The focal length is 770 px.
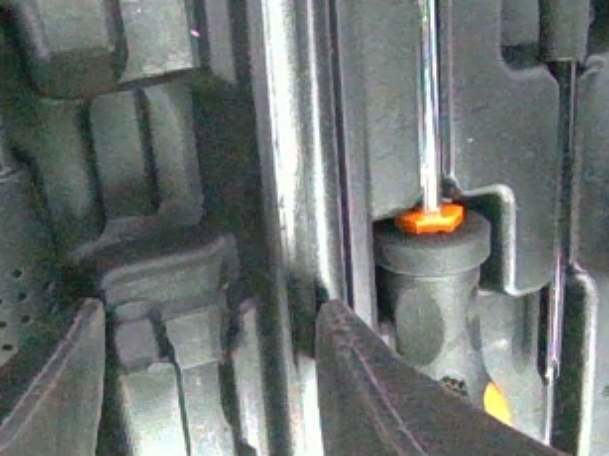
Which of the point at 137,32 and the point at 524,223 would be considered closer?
the point at 137,32

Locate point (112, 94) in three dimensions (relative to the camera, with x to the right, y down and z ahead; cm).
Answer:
(-3.7, -2.6, 14.6)

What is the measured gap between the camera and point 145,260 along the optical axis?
0.482 feet

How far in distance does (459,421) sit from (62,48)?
0.081 m

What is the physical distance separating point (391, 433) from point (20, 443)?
0.040 meters

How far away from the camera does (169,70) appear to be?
0.439 feet

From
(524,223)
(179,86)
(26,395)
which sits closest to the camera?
(26,395)

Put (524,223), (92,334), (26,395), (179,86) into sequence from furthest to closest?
(524,223), (179,86), (92,334), (26,395)

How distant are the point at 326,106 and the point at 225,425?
0.069 meters

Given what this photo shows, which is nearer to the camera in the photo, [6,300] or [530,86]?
[6,300]

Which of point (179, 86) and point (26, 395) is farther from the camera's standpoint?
point (179, 86)

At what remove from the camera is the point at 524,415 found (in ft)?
0.677

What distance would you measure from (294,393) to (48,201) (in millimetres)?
61

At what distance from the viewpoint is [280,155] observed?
0.137 m

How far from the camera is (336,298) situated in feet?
0.493

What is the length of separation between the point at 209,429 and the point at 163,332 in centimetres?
2.5

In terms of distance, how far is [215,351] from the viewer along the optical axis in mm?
153

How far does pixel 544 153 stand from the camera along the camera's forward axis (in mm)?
172

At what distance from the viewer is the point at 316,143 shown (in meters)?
0.140

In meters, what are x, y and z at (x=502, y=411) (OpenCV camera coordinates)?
(0.044, 0.041, 0.178)

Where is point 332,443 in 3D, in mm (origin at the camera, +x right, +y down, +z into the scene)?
(4, 34, 123)

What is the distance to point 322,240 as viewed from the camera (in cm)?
14.7

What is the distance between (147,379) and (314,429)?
37 mm
